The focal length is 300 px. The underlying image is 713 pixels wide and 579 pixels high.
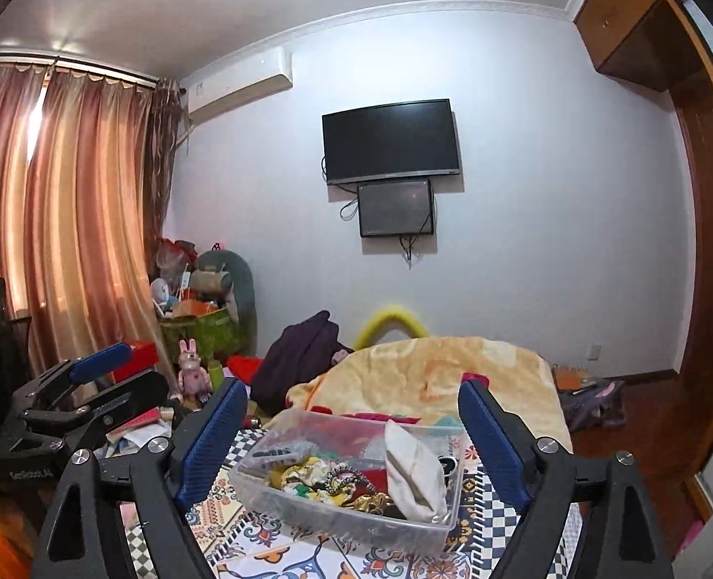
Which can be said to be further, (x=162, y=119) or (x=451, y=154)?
(x=162, y=119)

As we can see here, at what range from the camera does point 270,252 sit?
1858mm

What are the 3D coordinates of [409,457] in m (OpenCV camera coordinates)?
(0.054, 0.169, 0.270)

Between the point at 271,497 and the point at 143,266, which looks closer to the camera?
the point at 271,497

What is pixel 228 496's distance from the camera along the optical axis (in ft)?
1.06

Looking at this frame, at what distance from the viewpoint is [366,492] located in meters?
0.28

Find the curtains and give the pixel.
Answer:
(55, 234)

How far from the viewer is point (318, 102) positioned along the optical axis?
5.254ft

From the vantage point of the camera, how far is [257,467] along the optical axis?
31.1 cm

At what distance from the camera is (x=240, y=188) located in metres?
1.84

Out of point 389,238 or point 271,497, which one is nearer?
point 271,497

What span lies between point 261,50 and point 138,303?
1894 mm

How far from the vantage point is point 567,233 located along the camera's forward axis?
1356 mm

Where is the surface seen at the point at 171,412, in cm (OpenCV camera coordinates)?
(-65.6, 42.8, 86.8)

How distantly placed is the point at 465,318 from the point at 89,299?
218.0 cm

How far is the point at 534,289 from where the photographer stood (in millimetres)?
1466

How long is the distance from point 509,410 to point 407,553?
0.54m

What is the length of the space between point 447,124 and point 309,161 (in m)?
0.82
